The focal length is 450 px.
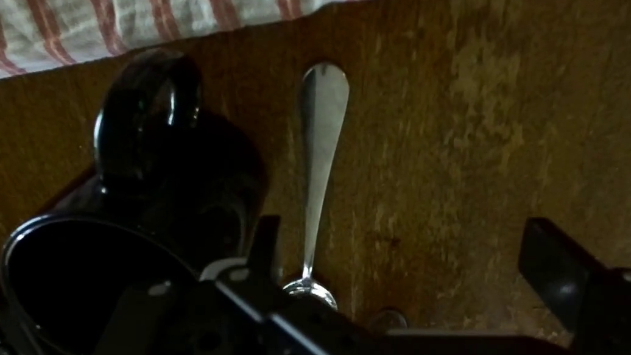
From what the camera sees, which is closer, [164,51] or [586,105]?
[164,51]

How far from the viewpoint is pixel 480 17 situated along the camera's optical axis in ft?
0.631

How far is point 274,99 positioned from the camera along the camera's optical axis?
22.0 cm

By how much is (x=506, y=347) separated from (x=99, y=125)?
0.135 m

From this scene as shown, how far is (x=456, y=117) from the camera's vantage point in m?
0.216

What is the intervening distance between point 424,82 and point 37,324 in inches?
7.66

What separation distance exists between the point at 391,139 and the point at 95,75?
0.151 metres

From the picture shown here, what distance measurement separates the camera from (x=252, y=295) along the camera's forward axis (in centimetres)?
10.6

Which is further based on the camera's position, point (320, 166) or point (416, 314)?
point (416, 314)

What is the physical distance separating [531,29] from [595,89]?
43 millimetres

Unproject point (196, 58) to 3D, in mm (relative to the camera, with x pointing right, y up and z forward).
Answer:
(-57, 57, 213)

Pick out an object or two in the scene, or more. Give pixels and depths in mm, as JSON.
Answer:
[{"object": "silvery spoon", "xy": [324, 122], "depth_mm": 224}]

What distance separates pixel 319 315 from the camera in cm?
9.1

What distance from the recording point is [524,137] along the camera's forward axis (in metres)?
0.219

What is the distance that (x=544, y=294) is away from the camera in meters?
0.144

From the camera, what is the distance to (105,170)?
154 millimetres

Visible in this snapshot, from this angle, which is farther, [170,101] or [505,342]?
[170,101]

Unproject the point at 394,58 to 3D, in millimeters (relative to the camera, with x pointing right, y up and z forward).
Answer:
(36, 54, 204)
